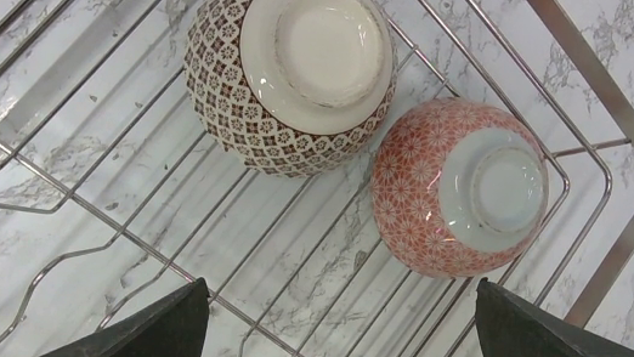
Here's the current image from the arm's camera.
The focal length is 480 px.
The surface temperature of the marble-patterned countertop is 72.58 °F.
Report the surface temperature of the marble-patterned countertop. The marble-patterned countertop's surface temperature is 72.58 °F.
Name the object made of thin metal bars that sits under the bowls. A wire rack
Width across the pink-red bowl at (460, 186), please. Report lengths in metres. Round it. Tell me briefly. About 0.10 meters, judging by the image.
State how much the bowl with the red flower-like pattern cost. Can't tell from the photo
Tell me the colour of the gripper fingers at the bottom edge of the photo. The gripper fingers are black.
